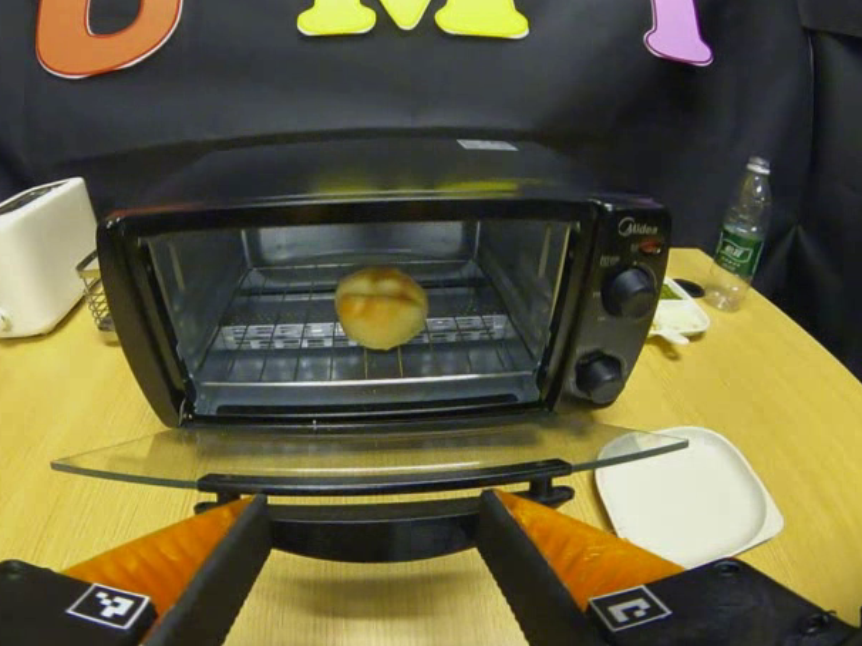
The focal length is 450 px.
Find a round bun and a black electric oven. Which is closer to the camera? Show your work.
Round bun: pixel (381, 306), depth ≈ 29.5 cm
Black electric oven: pixel (628, 278), depth ≈ 22.5 cm
Comparison: 22.5 < 29.5
Closer to the camera: black electric oven
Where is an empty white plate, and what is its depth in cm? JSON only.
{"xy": [687, 491], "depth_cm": 23.7}
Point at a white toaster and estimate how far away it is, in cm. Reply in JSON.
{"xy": [26, 256], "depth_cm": 37.0}
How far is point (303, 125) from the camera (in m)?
0.55
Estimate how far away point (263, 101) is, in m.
0.53
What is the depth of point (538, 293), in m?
0.28
